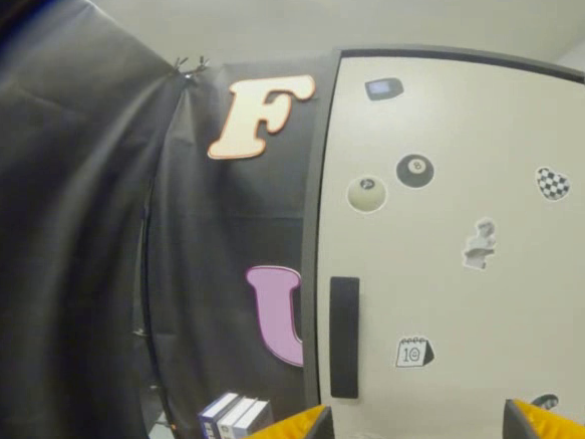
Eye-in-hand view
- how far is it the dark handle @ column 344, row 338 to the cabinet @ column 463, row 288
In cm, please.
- 13.9cm
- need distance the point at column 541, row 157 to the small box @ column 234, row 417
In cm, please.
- 73.2cm
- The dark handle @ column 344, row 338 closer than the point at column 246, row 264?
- yes
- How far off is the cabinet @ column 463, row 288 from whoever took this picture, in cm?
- 29.8cm
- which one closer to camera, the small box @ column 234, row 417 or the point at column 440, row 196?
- the point at column 440, row 196
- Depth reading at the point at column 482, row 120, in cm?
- 33.5cm
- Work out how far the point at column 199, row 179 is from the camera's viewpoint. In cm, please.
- 95.2cm
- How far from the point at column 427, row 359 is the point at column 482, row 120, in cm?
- 32.9cm
